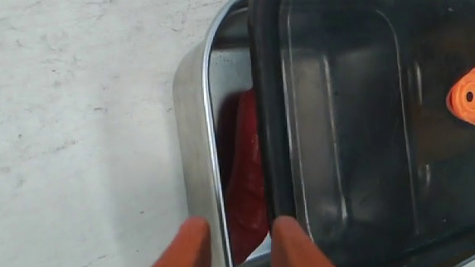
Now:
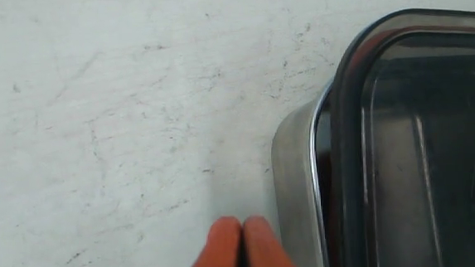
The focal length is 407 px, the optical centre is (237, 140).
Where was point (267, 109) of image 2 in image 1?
[168, 44]
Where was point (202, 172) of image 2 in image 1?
[93, 110]
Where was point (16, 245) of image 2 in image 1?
out of view
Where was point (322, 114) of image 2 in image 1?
[216, 42]
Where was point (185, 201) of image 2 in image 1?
[73, 141]
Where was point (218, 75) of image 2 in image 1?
[110, 1]
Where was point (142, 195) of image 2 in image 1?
[20, 135]
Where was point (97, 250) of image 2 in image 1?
out of view
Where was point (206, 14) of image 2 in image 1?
out of view
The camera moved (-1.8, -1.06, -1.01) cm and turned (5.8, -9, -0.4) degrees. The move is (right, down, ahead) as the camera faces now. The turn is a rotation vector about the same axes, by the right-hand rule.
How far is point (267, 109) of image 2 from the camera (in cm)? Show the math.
In image 1: (168, 44)
Lens distortion: small
With the camera's turn undone = (168, 44) rotated by (-5.8, 9, 0.4) degrees = (234, 87)
Parallax in x = 234 − 267 = -33 px
Pixels from centre = 234 − 237 = -3 px
Depth = (focal length × move right − pixels from centre × move ahead) ÷ parallax = (407 × (-1.8) − (-3) × (-1.01)) ÷ (-33) = (-732.6 − 3.03) ÷ (-33) = -735.63 ÷ (-33) = 22.3 cm
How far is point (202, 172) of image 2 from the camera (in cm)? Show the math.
In image 1: (93, 110)
Lens distortion: small
With the camera's turn undone = (93, 110) rotated by (-5.8, 9, 0.4) degrees = (162, 151)
Parallax in x = 162 − 202 = -40 px
Pixels from centre = 162 − 237 = -75 px
Depth = (focal length × move right − pixels from centre × move ahead) ÷ parallax = (407 × (-1.8) − (-75) × (-1.01)) ÷ (-40) = (-732.6 − 75.75) ÷ (-40) = -808.35 ÷ (-40) = 20.2 cm
